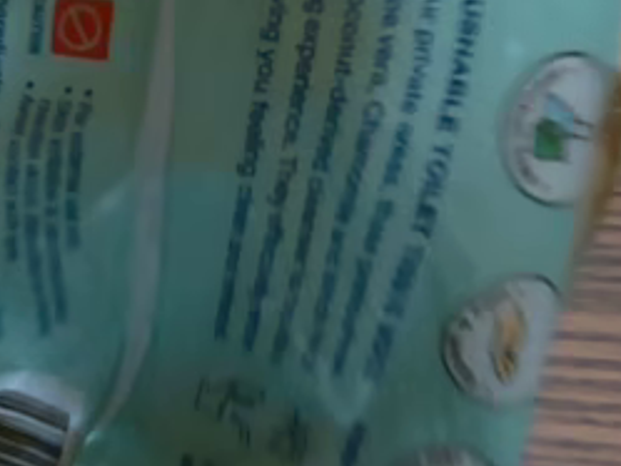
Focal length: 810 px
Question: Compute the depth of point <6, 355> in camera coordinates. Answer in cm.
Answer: 8.8

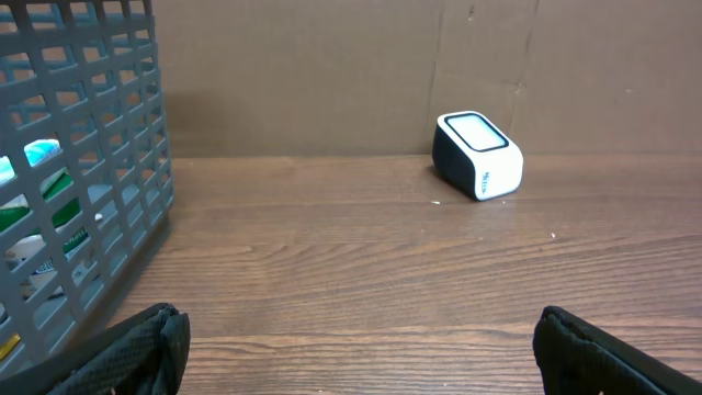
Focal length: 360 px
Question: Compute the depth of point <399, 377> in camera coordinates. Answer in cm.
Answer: 26.5

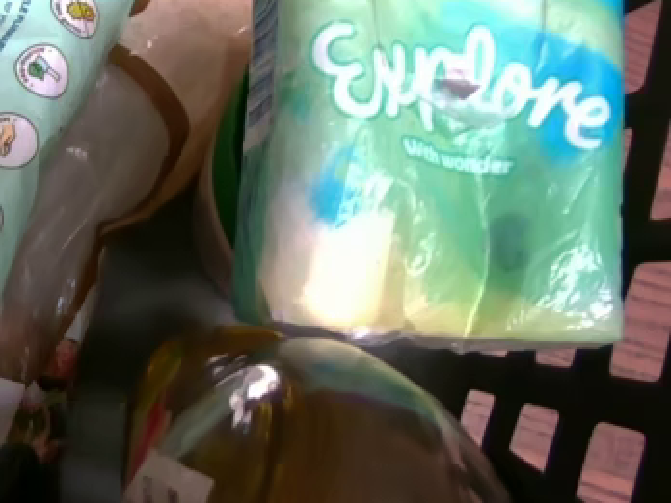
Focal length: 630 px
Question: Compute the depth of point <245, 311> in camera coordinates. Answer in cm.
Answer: 8.6

